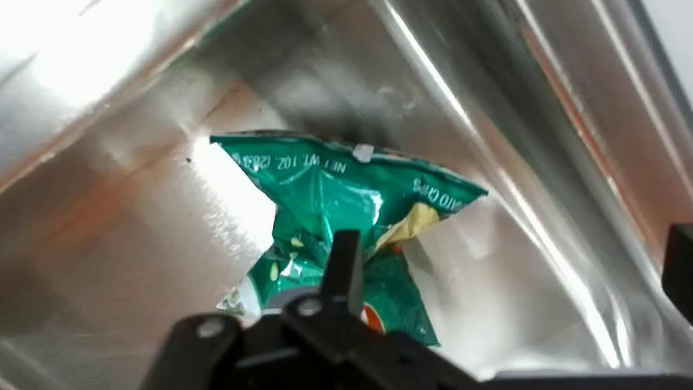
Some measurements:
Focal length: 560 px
Is the spot at (x=615, y=334) in excess of 9.9 inches from the lens? yes
Is the spot at (x=98, y=220) in excess of 19 inches from the lens? no
Is the spot at (x=170, y=106) in excess of 30 inches from the lens? no
